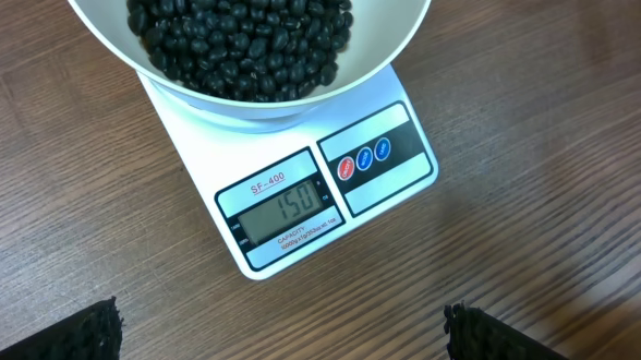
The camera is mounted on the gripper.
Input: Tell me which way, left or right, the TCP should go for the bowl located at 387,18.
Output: Right, as far as I can tell.
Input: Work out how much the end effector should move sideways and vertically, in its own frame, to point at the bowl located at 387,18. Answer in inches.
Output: The sideways and vertical offset from the gripper's axis to the bowl located at 387,18 is 2.0 in to the right and 3.0 in up.
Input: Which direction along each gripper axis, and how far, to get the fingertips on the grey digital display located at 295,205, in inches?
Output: You'd move 0.1 in to the right, 1.2 in down and 5.1 in forward.
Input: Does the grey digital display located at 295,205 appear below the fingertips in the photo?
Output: No.
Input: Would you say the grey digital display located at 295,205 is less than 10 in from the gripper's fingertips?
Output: Yes
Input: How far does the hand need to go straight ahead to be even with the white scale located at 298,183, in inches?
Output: About 5.3 in along the axis.
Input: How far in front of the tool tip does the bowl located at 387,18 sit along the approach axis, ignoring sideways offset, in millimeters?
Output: 137 mm from the fingertips.
